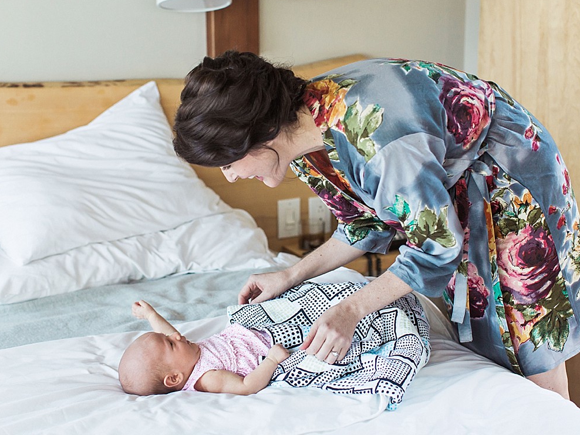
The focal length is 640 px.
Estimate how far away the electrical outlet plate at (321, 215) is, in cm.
266.8
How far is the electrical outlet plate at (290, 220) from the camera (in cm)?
261.9
